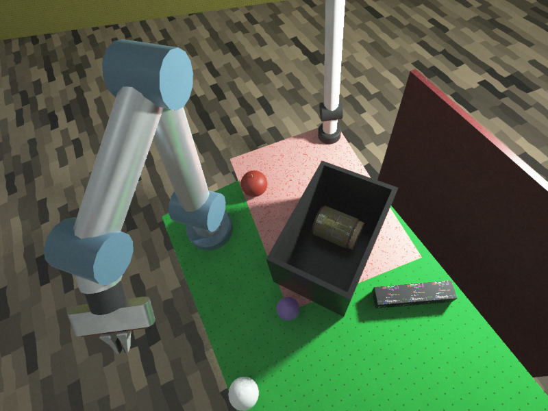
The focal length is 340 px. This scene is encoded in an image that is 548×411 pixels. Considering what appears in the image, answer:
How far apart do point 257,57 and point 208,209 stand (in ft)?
6.734

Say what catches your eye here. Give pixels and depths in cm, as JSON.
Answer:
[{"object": "box", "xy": [414, 294], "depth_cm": 82.1}, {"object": "ball", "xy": [243, 393], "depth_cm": 72.6}, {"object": "jar", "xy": [337, 227], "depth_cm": 87.5}]

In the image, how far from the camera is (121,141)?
22.44 inches

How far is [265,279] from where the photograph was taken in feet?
2.994

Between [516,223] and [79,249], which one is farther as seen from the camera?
[516,223]

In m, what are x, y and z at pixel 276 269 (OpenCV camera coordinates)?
(0.006, 0.149, 0.789)

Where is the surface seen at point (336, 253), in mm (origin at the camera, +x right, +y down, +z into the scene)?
(171, 131, 925)

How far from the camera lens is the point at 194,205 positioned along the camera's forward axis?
0.816 m

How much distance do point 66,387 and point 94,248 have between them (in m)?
1.365

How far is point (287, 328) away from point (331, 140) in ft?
1.943

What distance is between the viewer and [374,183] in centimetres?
83.1

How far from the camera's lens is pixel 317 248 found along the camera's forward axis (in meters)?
0.938

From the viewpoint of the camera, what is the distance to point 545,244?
909 mm

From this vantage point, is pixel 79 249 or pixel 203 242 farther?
pixel 203 242

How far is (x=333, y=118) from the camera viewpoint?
3.365ft

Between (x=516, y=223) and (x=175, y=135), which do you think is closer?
(x=175, y=135)

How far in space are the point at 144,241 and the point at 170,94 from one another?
1.460 metres

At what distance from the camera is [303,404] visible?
2.502 ft
